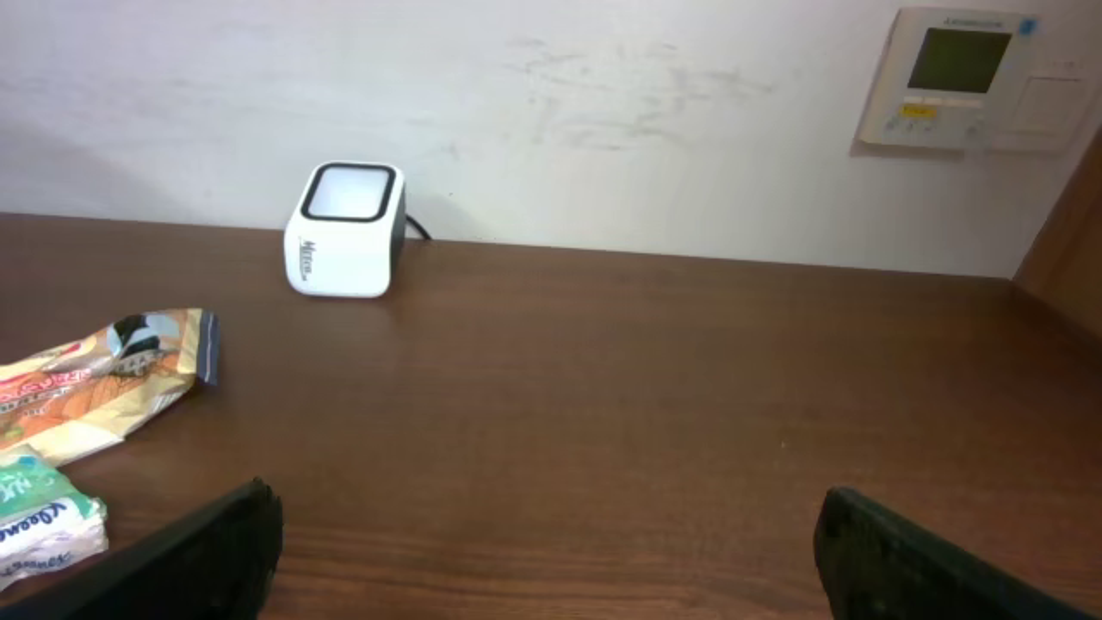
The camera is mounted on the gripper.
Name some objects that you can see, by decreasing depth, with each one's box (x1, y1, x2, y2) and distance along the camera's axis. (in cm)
white wall thermostat: [857, 9, 1038, 150]; 55.7 cm
white wall thermostat: [284, 162, 406, 298]; 47.1 cm
orange snack bag: [0, 308, 219, 467]; 31.9 cm

